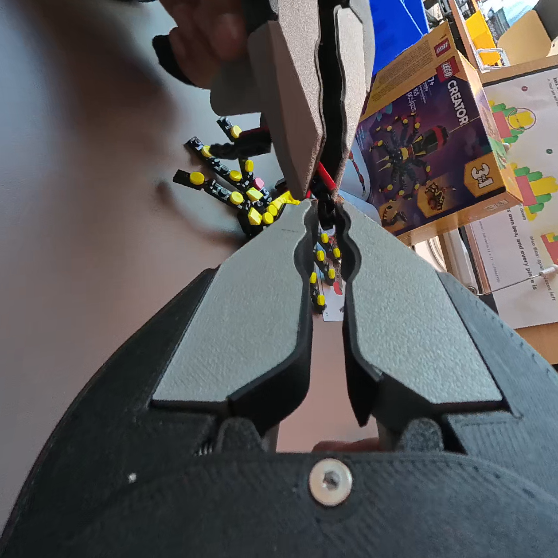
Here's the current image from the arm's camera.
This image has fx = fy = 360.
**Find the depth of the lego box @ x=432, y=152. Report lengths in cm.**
Around 31.4 centimeters.

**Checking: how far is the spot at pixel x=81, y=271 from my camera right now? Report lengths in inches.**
Around 6.9 inches.

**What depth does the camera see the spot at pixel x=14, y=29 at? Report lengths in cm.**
It's about 17.8 centimeters away.

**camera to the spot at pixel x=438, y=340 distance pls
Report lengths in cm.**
Around 7.4 centimeters.

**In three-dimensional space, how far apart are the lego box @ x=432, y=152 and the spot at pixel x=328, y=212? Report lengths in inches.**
It's about 9.4 inches.

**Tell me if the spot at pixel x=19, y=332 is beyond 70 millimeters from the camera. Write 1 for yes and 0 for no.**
1

